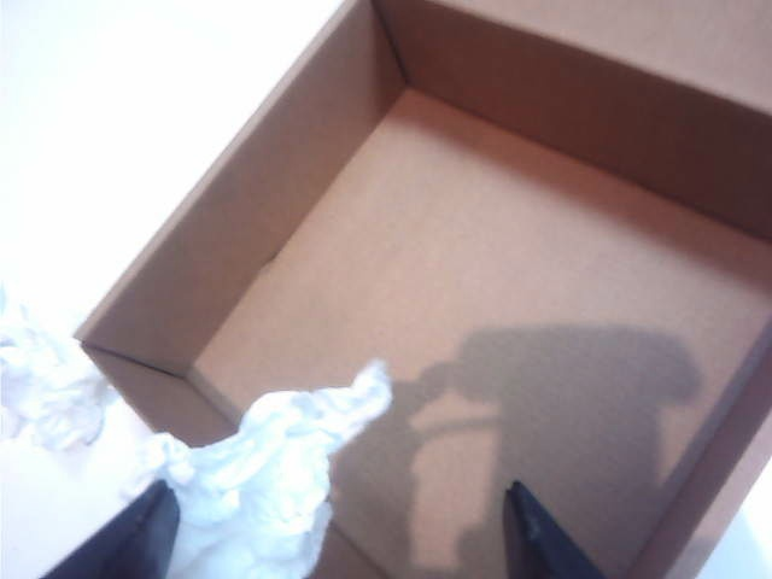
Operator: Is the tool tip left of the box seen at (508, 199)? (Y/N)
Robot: Y
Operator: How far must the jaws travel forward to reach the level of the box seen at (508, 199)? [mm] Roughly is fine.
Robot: roughly 162 mm
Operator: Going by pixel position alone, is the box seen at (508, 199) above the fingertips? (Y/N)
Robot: Y
